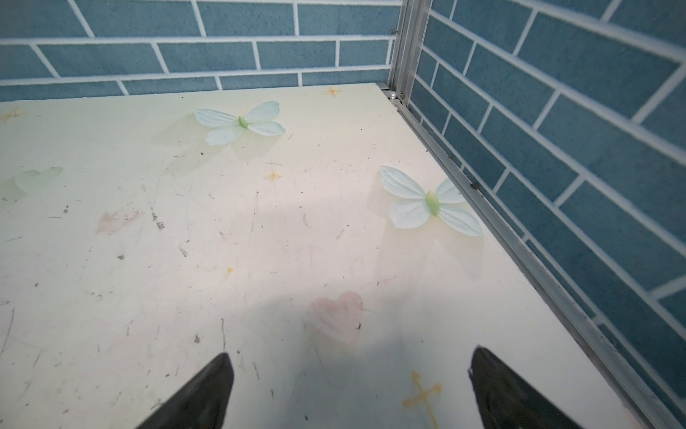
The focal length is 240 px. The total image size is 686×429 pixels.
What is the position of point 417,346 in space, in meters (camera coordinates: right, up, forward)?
(0.044, -0.074, 0.158)

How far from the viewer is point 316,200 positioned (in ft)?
0.753

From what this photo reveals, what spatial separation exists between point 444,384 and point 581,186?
20.6cm

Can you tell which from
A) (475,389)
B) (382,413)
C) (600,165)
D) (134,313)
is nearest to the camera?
(475,389)

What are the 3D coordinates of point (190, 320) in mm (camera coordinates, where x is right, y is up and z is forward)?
(-102, -58, 156)

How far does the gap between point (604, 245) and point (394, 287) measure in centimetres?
18.9

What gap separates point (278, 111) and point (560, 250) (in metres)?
0.357

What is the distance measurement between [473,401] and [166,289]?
209 millimetres

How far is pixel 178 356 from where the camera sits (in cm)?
14.3

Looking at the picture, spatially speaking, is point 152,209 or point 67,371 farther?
point 152,209

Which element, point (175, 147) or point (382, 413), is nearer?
point (382, 413)

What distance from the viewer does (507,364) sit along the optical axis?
6.12 inches

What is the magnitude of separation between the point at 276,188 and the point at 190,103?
0.635ft

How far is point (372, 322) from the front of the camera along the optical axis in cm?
16.5

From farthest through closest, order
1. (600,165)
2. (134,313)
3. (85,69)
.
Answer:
(85,69) > (600,165) > (134,313)

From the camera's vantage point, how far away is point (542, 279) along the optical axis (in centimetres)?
25.4

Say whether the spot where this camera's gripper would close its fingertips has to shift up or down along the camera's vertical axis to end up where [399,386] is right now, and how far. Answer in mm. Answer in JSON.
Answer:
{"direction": "down", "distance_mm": 39}

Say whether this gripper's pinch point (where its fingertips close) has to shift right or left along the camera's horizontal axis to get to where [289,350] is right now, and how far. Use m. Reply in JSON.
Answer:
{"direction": "left", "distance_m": 0.036}

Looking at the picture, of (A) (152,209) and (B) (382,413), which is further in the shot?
(A) (152,209)

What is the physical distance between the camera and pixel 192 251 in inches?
7.33

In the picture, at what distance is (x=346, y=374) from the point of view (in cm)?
14.5

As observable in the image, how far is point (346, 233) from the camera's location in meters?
0.209

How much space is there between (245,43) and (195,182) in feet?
0.764

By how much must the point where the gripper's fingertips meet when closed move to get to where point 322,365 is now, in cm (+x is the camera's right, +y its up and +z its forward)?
(-1.5, -2.9, 5.2)

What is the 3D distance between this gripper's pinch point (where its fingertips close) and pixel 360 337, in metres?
0.067

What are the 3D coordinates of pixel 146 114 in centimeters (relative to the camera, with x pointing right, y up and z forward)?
(-24.4, 12.5, 29.1)

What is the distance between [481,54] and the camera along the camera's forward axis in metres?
0.290
